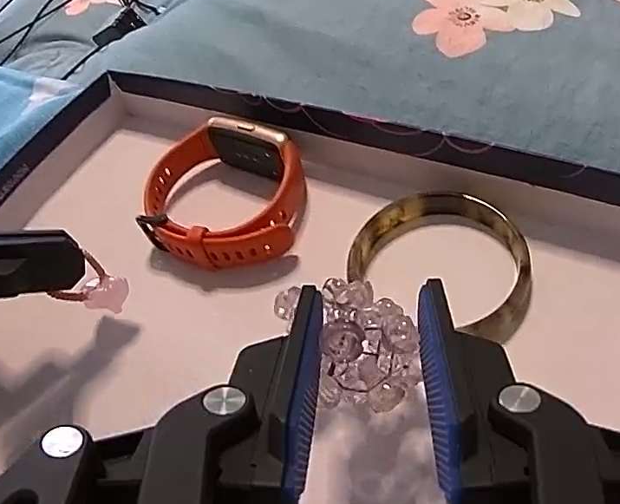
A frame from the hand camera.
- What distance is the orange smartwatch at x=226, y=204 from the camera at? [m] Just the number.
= 0.222
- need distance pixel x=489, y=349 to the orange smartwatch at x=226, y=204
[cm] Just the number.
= 14.8
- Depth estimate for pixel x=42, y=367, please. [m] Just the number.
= 0.191
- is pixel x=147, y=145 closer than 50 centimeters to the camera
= yes
